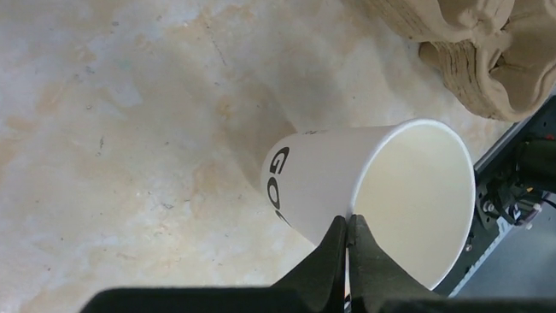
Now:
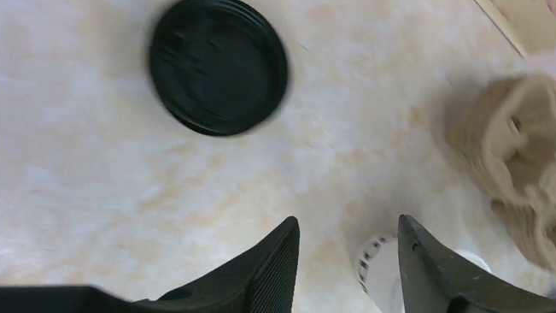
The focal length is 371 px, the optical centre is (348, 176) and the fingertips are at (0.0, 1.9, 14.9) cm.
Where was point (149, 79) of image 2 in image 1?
out of view
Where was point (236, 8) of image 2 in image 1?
out of view
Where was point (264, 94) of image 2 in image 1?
out of view
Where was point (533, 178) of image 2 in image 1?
out of view
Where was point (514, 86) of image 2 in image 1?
out of view
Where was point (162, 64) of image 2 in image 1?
out of view
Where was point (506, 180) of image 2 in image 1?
[433, 9]
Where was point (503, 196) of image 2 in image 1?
[431, 35]
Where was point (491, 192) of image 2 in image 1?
[415, 35]
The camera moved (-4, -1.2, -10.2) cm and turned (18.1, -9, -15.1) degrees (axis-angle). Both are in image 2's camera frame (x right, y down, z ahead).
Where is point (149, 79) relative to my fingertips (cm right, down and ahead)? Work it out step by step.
Same point in image 1: out of view, so can't triangulate
Depth by eye: about 22.2 cm
Right of the camera = (x - centre x) * depth / focal length = (149 - 348) * 22.2 / 371 = -11.9 cm
Down from the camera = (y - centre y) * depth / focal length = (79 - 176) * 22.2 / 371 = -5.8 cm
Offset = (right, down, depth) - fingertips = (-11.9, -5.8, 22.2) - (0.0, 1.9, 14.9) = (-11.9, -7.7, 7.3) cm
Would closing now pinch that exact spot? no
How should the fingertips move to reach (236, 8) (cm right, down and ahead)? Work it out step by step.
Same point in image 1: out of view, so can't triangulate
Depth by eye: about 24.7 cm
Right of the camera = (x - centre x) * depth / focal length = (236 - 348) * 24.7 / 371 = -7.5 cm
Down from the camera = (y - centre y) * depth / focal length = (8 - 176) * 24.7 / 371 = -11.2 cm
Offset = (right, down, depth) - fingertips = (-7.5, -11.2, 24.7) - (0.0, 1.9, 14.9) = (-7.5, -13.1, 9.8) cm
Would closing now pinch that exact spot? no
